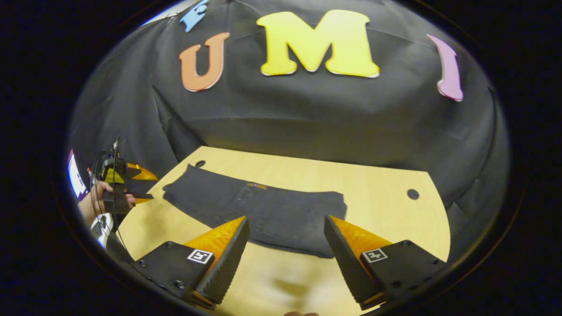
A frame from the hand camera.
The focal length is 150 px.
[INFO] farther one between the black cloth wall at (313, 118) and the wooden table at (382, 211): The black cloth wall
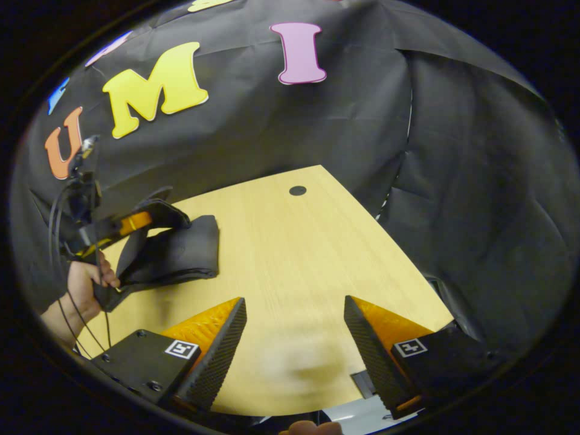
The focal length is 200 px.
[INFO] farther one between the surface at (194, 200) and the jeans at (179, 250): The surface at (194, 200)
